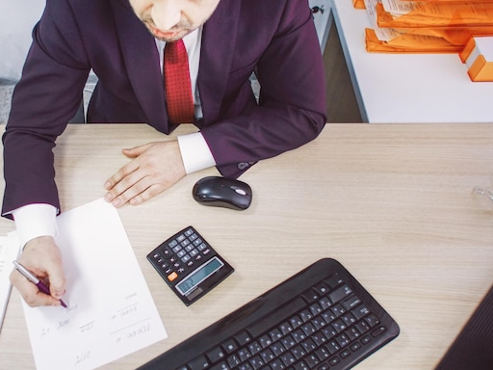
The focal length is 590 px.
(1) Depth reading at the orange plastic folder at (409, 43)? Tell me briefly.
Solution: The orange plastic folder at (409, 43) sits about 48.1 inches away.
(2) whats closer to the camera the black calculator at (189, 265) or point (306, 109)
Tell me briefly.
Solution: That's the black calculator at (189, 265).
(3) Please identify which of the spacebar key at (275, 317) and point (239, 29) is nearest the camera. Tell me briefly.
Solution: The spacebar key at (275, 317) is the nearer one.
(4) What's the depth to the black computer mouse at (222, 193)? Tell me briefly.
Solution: 37.1 inches, roughly.
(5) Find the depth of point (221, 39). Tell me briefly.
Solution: Close to 38.3 inches.
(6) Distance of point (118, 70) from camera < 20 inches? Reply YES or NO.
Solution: NO
